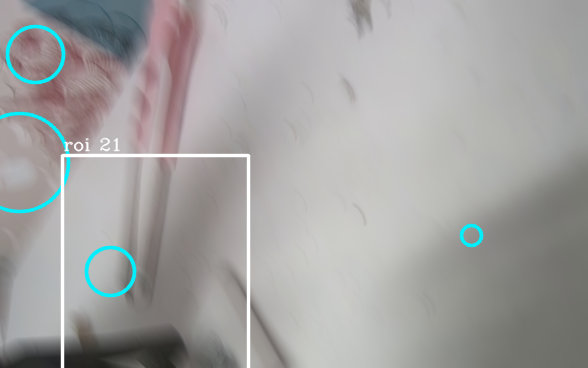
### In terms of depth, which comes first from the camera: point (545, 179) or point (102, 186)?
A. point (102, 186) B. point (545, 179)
B

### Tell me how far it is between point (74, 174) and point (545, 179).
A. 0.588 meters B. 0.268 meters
A

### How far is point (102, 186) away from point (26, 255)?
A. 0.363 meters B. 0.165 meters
A

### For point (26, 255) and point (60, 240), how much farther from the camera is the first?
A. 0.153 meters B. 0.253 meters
A

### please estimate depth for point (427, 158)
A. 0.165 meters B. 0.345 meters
A

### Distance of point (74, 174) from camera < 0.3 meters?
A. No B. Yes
A

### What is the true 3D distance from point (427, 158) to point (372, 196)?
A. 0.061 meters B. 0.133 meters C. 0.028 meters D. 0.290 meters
C

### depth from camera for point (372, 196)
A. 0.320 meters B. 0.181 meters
B

